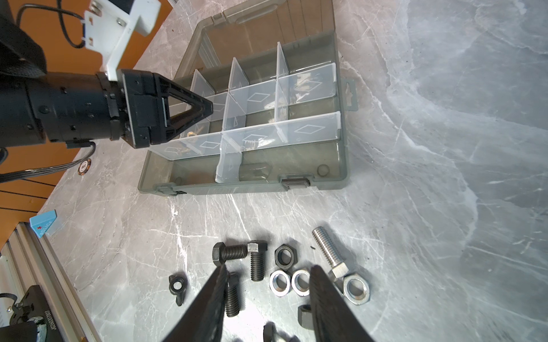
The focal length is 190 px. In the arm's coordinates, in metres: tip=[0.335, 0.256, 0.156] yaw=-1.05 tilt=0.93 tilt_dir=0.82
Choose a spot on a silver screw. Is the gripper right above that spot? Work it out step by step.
Silver screw: at (330, 253)
Spot straight below the gripper: (312, 262)
Gap right in the picture ≈ 0.022 m
Gap up in the picture ≈ 0.009 m
Picture right, in the arm's axes = (cos(yaw), sin(yaw)) = (cos(-1.05), sin(-1.05)) = (0.498, -0.867)
Picture up, in the arm's axes = (-sin(yaw), cos(yaw)) = (0.867, 0.498)
Move = gap right × picture right + gap up × picture up = 0.022 × (0.498, -0.867) + 0.009 × (0.867, 0.498) = (0.019, -0.015) m
New position = tip + move = (0.335, 0.256) + (0.019, -0.015) = (0.354, 0.241) m
Length of the move = √(0.019² + (-0.015)²) = 0.024 m
Lined up (within 0.02 m)? 0.024 ≥ 0.02, so no
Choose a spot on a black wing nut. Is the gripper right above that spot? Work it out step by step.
Black wing nut: at (177, 285)
Spot straight below the gripper: (312, 262)
Gap right in the picture ≈ -0.187 m
Gap up in the picture ≈ -0.029 m
Picture right, in the arm's axes = (cos(yaw), sin(yaw)) = (cos(-1.05), sin(-1.05)) = (0.498, -0.867)
Picture up, in the arm's axes = (-sin(yaw), cos(yaw)) = (0.867, 0.498)
Move = gap right × picture right + gap up × picture up = -0.187 × (0.498, -0.867) + (-0.029) × (0.867, 0.498) = (-0.118, 0.148) m
New position = tip + move = (0.335, 0.256) + (-0.118, 0.148) = (0.217, 0.404) m
Length of the move = √((-0.118)² + 0.148²) = 0.189 m
Lined up (within 0.02 m)? 0.189 ≥ 0.02, so no
